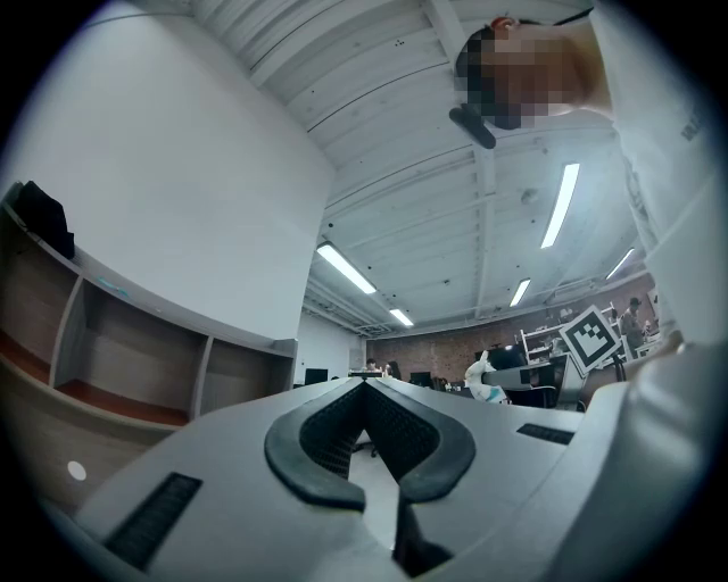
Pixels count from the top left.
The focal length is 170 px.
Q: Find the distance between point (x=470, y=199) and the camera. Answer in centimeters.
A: about 160.6 centimeters
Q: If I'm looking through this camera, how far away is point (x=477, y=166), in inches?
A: about 48.3 inches
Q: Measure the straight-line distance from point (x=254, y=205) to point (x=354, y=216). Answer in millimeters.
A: about 1461 millimeters
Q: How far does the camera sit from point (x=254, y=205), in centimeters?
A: about 59.9 centimeters
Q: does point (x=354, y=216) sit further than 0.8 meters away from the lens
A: yes
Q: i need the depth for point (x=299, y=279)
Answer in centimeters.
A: about 76.6 centimeters
